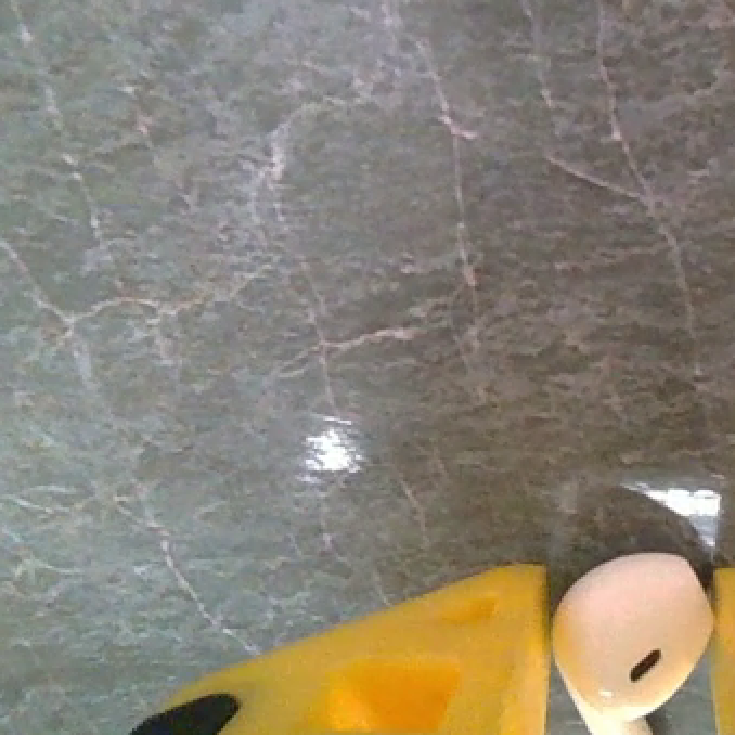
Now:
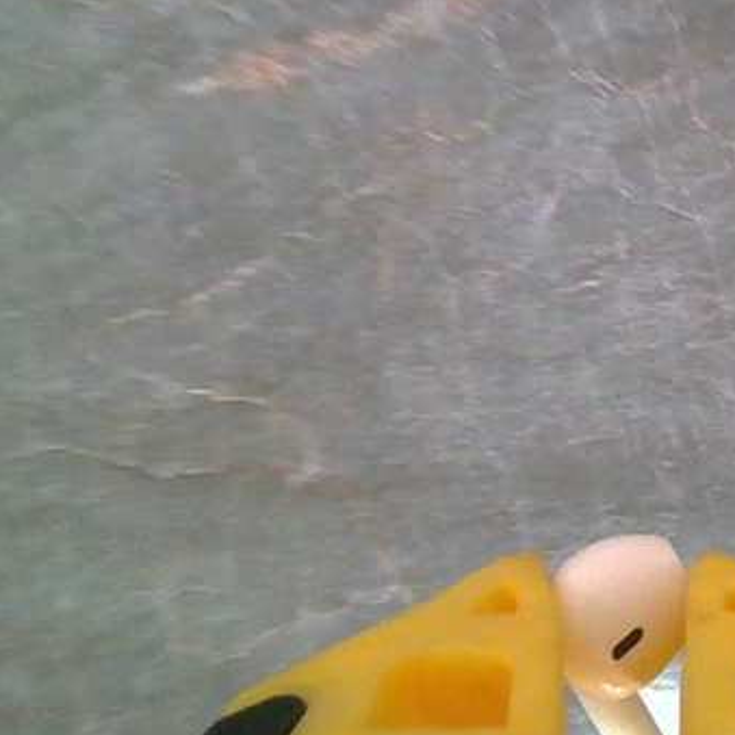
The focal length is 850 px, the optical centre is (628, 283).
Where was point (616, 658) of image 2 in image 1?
moved
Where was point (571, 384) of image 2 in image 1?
[378, 521]
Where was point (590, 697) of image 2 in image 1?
moved
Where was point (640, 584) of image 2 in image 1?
moved
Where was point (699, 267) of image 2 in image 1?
[649, 307]
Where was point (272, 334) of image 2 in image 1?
out of view
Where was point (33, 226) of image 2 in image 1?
out of view
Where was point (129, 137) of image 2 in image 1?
out of view
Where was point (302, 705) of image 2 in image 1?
on the gripper
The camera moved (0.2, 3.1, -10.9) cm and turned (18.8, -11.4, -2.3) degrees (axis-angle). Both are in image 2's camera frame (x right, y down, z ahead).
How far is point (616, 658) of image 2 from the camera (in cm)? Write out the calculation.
Match in image 1: it moved, so can't triangulate
Depth by eye ≈ 8.7 cm
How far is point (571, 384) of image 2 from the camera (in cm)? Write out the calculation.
Match in image 1: (378, 521)
Lens distortion: small
Without the rotation = (378, 521) rotated by (-18.8, 11.4, 2.3) degrees = (514, 839)
Shift in y = 839 - 384 = 455 px
Pixels from centre = 839 - 283 = 556 px
Depth = (focal length × move down - pixels from centre × move ahead) / shift = (850 × 3.1 - 556 × (-10.9)) / 455 = (2635 - (-6060.4)) / 455 = 8695.4 / 455 = 19.1 cm
